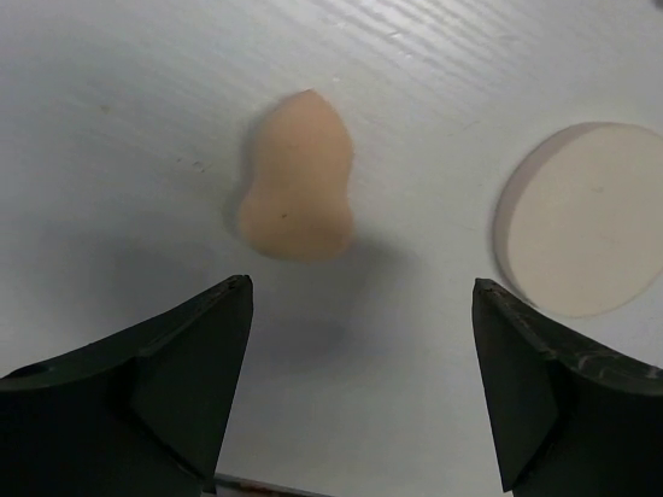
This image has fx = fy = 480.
If you cut the photo in half but wanted to keep the round beige puff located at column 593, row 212, which half would you throw away, left or right?
Left.
Poking the round beige puff so it moves toward the image's vertical centre line: left or right side?
Right.
